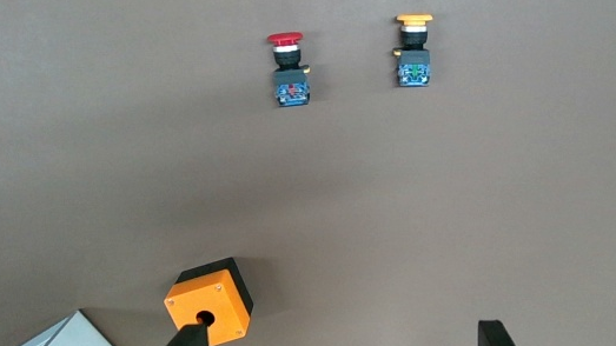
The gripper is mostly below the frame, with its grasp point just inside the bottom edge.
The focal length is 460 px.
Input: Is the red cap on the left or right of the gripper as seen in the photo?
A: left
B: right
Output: A
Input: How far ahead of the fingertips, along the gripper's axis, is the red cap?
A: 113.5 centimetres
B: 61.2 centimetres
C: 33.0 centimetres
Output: C
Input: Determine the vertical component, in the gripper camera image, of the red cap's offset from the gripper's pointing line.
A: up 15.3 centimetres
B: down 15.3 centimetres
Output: A
